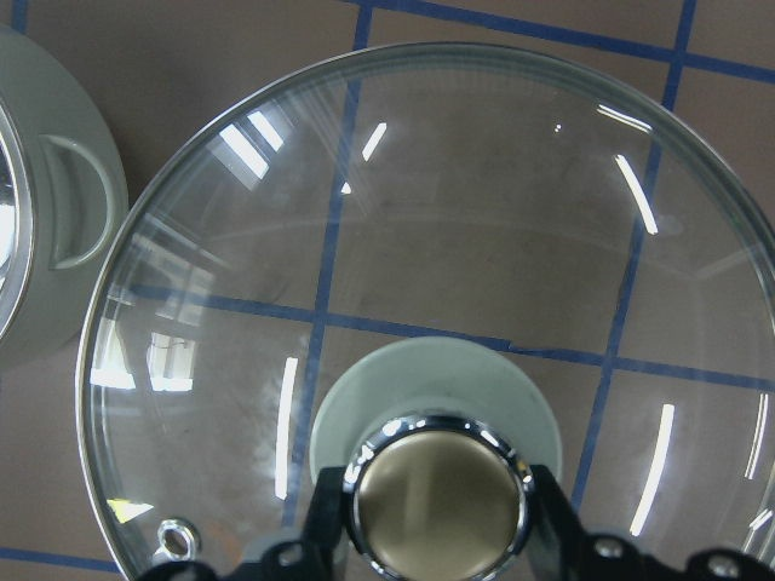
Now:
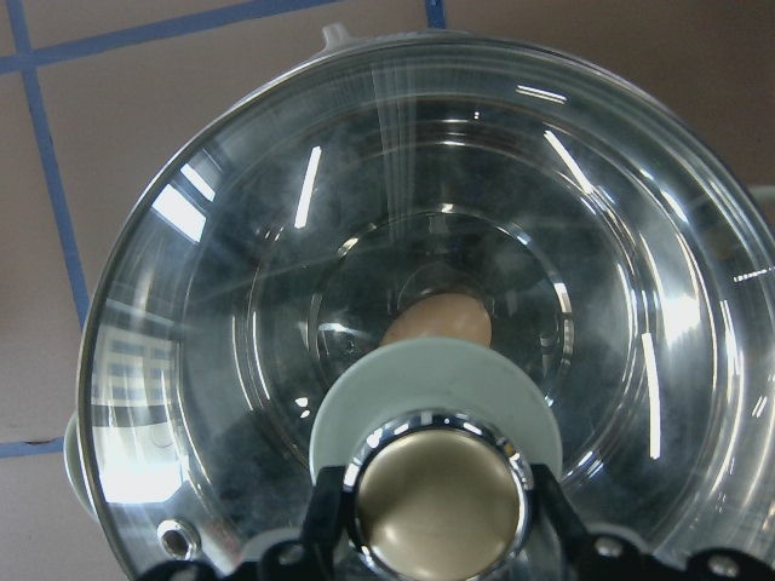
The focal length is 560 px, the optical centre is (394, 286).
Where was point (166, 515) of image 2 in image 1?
moved
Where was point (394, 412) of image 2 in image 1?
moved
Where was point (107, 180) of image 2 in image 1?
out of view
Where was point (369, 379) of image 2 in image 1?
moved
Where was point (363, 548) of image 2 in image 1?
moved
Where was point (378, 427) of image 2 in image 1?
moved
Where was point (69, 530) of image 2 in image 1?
out of view
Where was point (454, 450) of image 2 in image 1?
moved
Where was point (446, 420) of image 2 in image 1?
moved
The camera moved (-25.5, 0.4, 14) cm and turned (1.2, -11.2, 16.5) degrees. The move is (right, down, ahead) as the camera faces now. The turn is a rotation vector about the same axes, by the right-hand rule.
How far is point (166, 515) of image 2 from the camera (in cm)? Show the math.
In image 1: it moved, so can't triangulate
Estimated depth ≈ 20.5 cm
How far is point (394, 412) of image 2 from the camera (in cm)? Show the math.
In image 1: it moved, so can't triangulate
Estimated depth ≈ 15.4 cm
